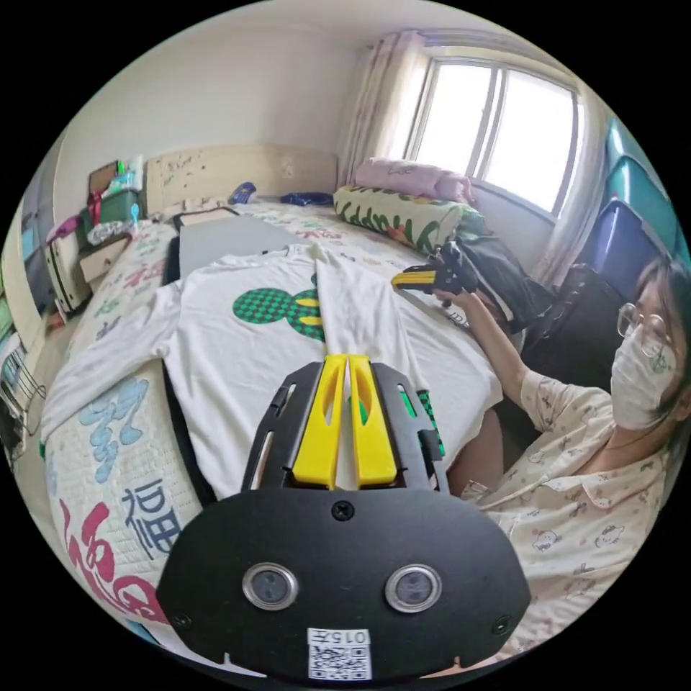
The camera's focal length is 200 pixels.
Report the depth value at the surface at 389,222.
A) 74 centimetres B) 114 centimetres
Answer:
B
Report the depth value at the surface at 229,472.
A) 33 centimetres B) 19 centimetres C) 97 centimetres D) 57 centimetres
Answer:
B
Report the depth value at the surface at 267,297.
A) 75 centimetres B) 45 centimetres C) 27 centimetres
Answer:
B
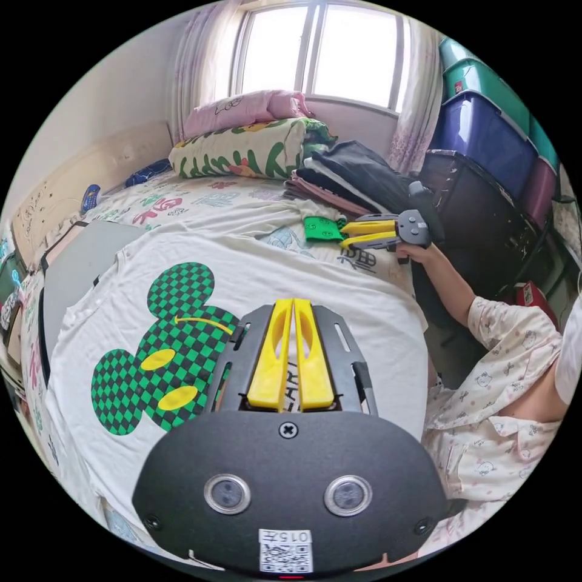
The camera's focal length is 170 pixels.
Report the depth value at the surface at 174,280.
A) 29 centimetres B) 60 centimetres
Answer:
A
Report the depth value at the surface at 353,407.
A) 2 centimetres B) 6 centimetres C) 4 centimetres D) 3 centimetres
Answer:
B
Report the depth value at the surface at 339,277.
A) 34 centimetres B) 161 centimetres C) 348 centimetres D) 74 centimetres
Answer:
A
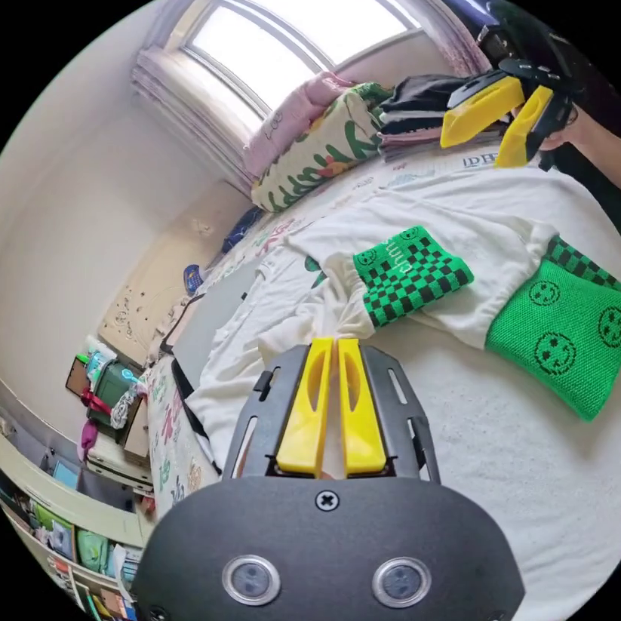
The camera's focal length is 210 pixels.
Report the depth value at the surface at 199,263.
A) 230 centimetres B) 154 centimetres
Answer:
A
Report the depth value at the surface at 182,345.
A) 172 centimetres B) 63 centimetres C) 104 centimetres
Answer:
C
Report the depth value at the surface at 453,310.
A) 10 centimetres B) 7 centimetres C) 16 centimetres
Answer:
C
